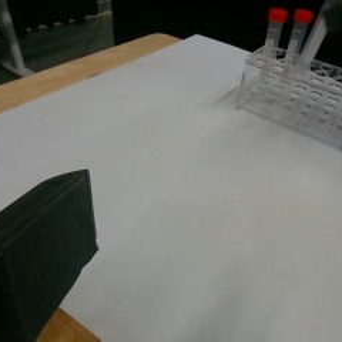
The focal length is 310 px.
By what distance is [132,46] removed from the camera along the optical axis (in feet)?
2.021

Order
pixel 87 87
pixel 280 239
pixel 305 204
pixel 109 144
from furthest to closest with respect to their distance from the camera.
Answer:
pixel 87 87
pixel 109 144
pixel 305 204
pixel 280 239

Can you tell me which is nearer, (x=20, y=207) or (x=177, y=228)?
(x=20, y=207)

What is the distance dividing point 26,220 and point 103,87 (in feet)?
1.325

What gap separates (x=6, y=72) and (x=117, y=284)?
1841 mm

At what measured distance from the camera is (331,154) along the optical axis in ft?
1.162

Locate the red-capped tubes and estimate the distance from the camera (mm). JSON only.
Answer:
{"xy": [276, 16], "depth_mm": 356}

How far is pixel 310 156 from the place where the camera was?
0.350 metres

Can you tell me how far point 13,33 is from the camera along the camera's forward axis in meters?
1.596

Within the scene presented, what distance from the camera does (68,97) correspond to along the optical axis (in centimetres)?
42.0

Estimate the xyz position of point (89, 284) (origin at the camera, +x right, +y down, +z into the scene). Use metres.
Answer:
(-0.057, 0.080, 0.226)

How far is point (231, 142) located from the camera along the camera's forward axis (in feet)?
1.190

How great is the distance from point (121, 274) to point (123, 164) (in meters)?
0.125

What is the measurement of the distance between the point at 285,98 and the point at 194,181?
0.585 ft

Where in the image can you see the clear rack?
[310, 91]

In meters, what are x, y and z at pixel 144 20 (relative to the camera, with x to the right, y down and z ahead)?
(-0.118, -0.698, 1.456)

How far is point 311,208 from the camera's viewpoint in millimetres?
287

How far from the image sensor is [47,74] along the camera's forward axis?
50.4 centimetres

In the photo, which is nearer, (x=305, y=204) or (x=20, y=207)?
(x=20, y=207)
